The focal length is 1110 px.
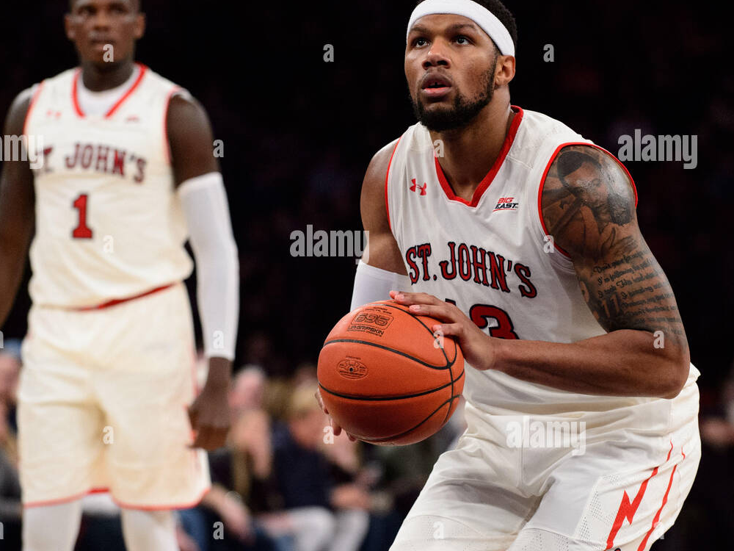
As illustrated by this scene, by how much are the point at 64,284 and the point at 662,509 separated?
233cm

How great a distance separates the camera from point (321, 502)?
18.0 feet

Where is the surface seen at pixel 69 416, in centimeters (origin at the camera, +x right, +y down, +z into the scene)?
(-106, 50, 393)

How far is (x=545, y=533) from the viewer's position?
2.60 metres

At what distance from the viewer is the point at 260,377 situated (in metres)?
5.70

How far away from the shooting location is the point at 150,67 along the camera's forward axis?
325 inches

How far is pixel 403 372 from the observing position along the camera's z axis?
8.30 ft

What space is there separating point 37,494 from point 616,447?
2.15 metres

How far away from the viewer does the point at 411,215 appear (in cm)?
298

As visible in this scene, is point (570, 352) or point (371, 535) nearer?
point (570, 352)

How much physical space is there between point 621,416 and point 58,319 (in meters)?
2.19

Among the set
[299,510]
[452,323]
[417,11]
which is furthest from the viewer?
[299,510]

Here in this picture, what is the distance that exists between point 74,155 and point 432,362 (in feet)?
7.02

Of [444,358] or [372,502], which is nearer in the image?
[444,358]

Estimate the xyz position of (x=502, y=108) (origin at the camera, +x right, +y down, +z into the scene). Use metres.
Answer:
(0.35, -0.43, 2.91)

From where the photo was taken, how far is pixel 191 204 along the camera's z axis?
4.15m

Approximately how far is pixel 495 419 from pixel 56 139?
2.18m

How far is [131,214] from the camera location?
4145mm

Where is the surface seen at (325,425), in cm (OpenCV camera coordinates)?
(-21, 75, 554)

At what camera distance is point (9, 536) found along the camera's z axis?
5115 millimetres

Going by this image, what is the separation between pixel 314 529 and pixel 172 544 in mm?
1566

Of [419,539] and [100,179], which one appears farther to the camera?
[100,179]

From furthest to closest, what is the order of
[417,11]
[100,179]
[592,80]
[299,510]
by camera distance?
[592,80] > [299,510] > [100,179] > [417,11]
